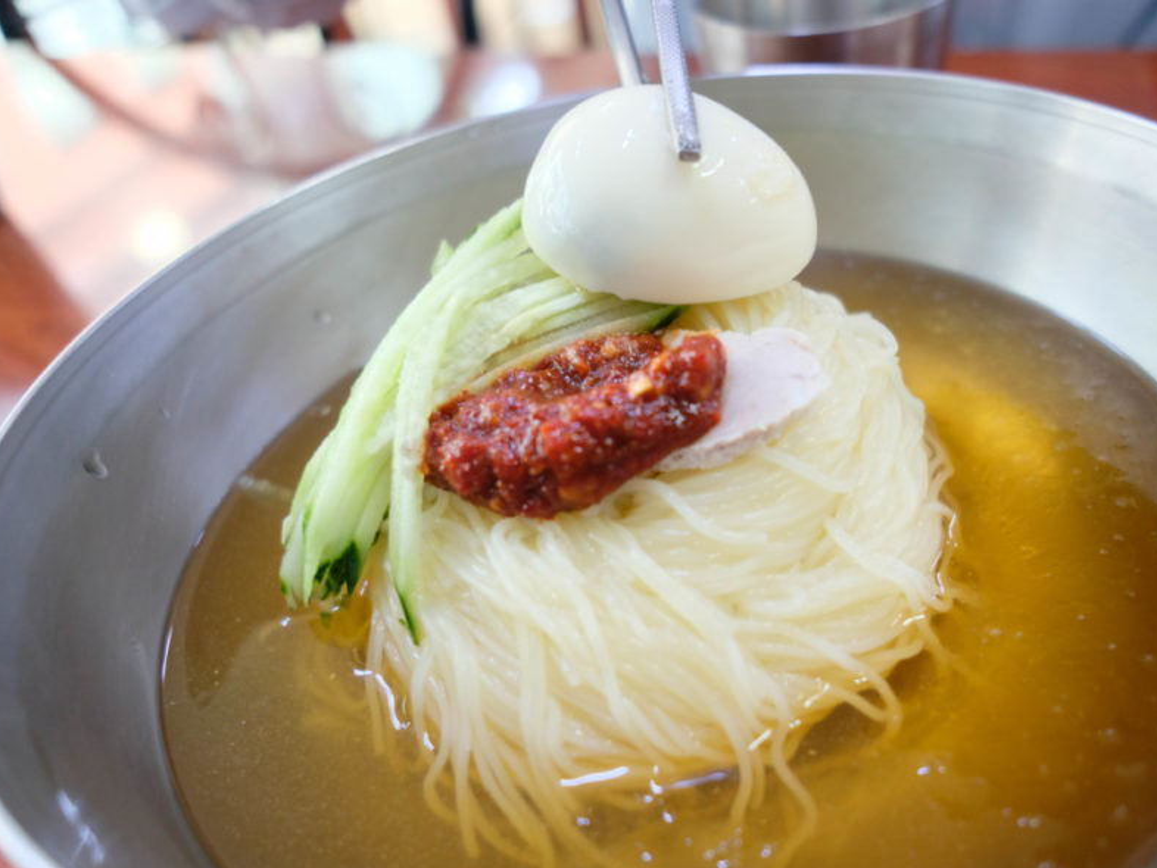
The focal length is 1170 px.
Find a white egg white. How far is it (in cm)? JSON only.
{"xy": [666, 202], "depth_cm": 20.3}
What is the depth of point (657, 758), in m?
0.200
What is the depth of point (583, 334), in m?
0.220
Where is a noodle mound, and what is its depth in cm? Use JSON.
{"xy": [679, 605], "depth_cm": 20.4}
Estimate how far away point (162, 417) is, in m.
0.237
